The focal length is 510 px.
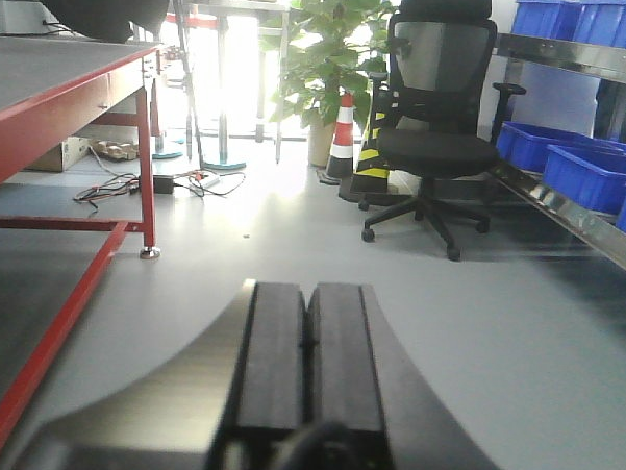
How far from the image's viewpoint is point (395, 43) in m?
2.350

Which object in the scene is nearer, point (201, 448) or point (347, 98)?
point (201, 448)

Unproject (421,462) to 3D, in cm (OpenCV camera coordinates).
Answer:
(1.4, 3.0, 7.0)

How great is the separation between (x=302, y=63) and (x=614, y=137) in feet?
5.617

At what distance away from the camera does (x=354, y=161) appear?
125.26 inches

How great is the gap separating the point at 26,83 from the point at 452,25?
6.068 ft

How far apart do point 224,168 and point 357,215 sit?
37.17 inches

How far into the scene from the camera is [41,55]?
4.639ft

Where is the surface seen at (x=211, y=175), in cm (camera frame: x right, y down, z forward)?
(-56.9, -33.7, 285.8)

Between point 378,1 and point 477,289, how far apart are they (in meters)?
1.612

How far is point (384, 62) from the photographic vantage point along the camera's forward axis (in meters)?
2.768

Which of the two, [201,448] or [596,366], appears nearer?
[201,448]

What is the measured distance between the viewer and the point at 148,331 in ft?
5.175

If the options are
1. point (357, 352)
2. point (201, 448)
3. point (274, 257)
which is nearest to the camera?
point (201, 448)

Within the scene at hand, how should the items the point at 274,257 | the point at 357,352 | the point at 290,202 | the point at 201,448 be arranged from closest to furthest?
the point at 201,448, the point at 357,352, the point at 274,257, the point at 290,202

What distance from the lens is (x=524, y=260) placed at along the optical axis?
2.195 metres

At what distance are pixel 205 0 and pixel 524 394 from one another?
2.445 m

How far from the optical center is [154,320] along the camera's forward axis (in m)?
1.630

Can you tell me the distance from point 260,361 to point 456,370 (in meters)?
1.525

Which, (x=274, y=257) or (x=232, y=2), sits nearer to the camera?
(x=274, y=257)

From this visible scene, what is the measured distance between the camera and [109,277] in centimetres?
184.7

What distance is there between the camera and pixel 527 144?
217.2 cm

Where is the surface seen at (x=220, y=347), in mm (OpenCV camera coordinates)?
(-17, 20, 94)
